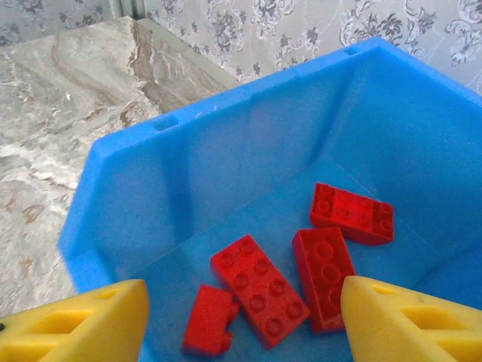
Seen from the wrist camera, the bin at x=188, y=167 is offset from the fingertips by 0.03 m left.
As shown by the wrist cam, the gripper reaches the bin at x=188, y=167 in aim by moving up.
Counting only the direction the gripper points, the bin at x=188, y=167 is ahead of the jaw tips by 0.07 m.
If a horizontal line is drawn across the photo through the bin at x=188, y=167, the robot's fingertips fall below it.
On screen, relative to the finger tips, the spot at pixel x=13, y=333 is lower.
